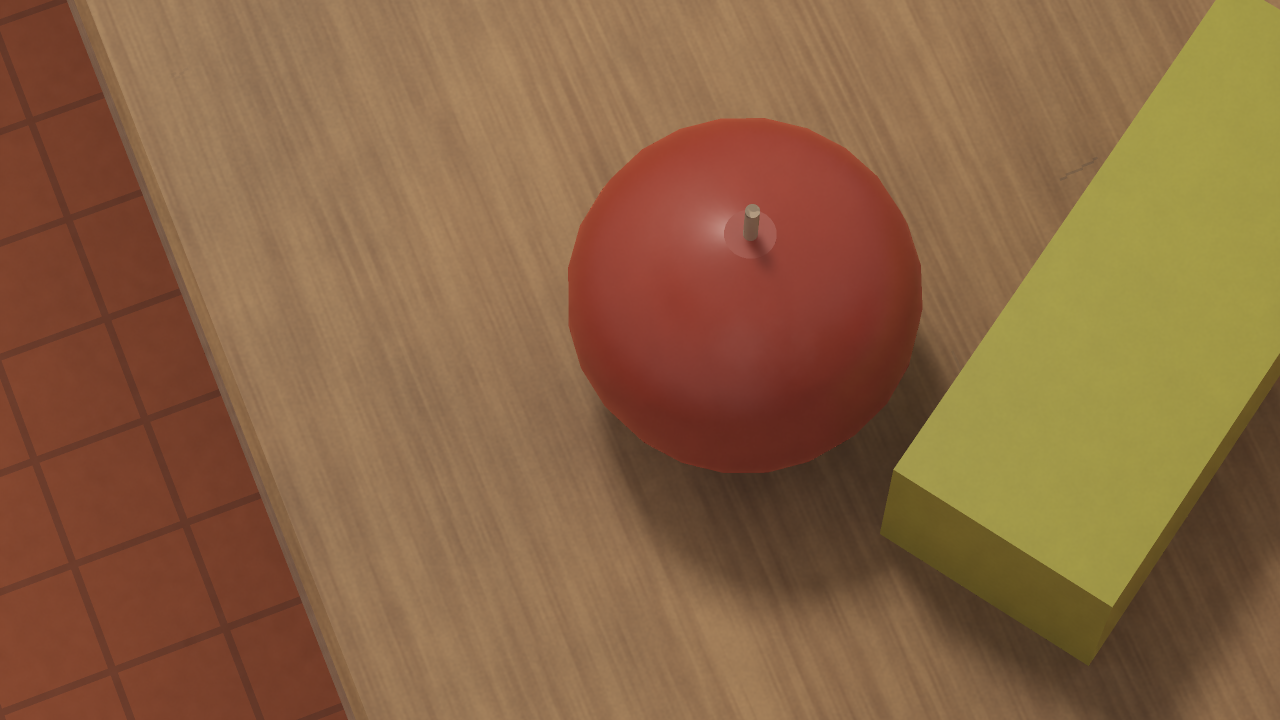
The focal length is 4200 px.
Input: How far is the surface at <1053, 189> from where the picture was taken (centimeters)? No need to be exact.
Output: 77
Input: Which of the surface at <1037, 550> and the surface at <146, 646> is the camera farther from?
Output: surface at <146, 646>
Input: What's the depth to the surface at <508, 214> (centimeters)? No need to be exact.
Output: 76
Input: Could you estimate how far the surface at <793, 388> is from the camera (centimeters)? No need to be exact.
Output: 70
Input: Please report the distance between the lens and the surface at <770, 543>. (in centimeters) No need to be exact.
Output: 74
